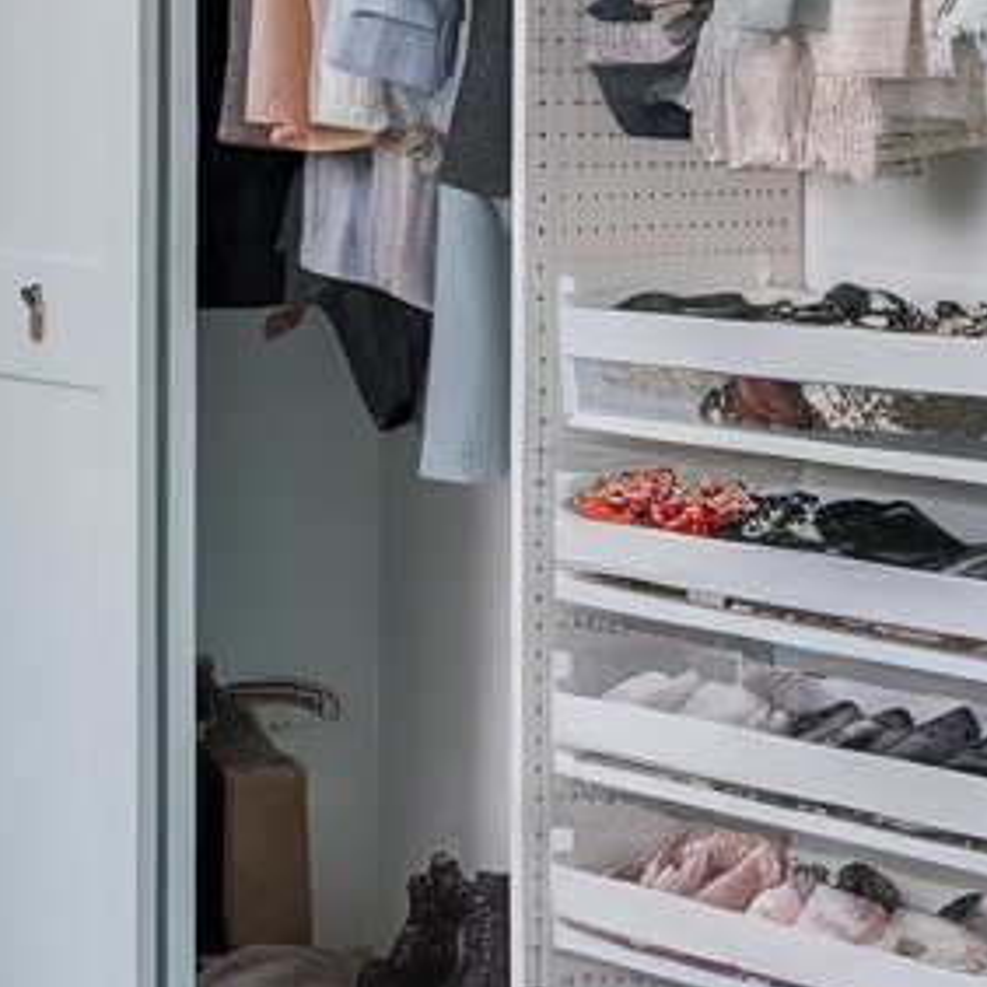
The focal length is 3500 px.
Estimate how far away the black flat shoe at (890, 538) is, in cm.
274.0
